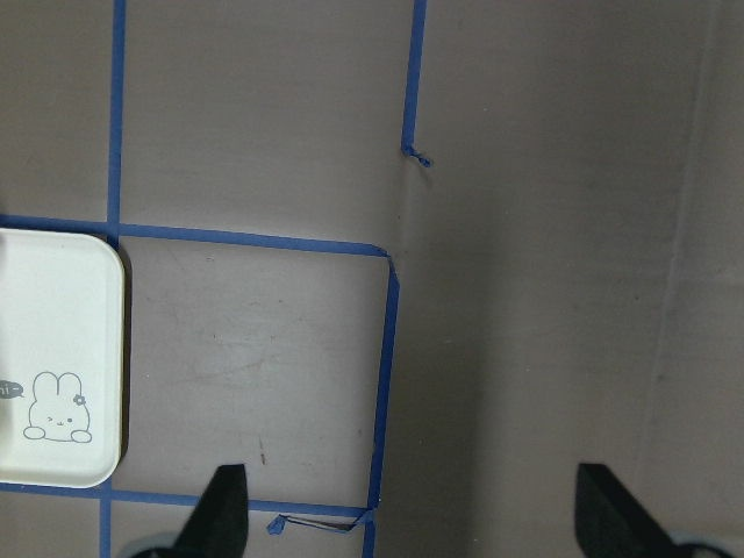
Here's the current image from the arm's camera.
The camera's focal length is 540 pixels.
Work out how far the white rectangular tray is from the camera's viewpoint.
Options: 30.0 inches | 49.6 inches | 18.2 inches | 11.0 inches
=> 18.2 inches
